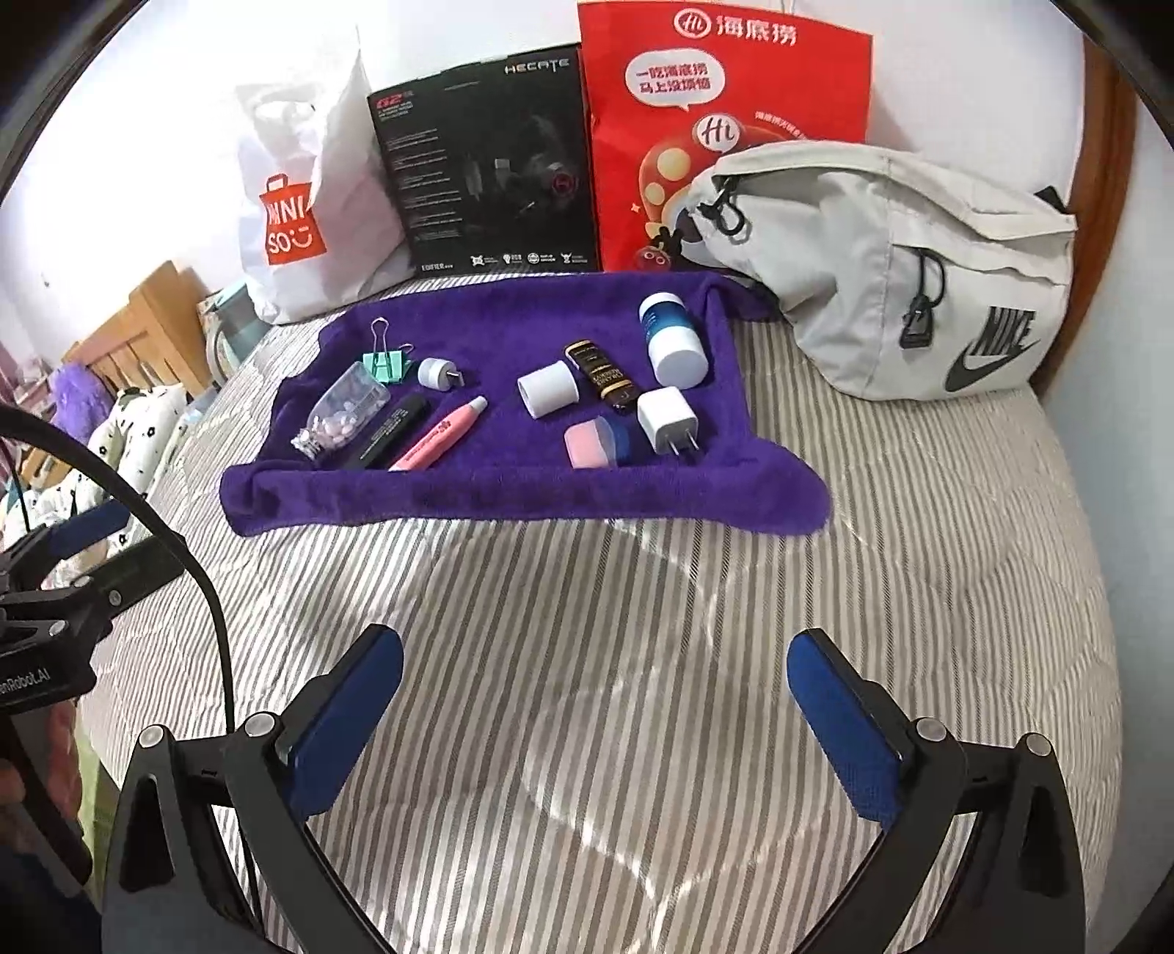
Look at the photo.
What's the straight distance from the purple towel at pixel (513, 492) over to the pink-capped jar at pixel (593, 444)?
approximately 5.3 cm

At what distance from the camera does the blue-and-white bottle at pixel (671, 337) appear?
approximately 27.7 cm

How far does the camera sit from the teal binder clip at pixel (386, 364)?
approximately 32.4 cm

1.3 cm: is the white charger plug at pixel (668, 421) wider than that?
yes

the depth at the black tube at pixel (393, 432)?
approximately 28.5 cm

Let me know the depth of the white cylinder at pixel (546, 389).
approximately 27.4 cm

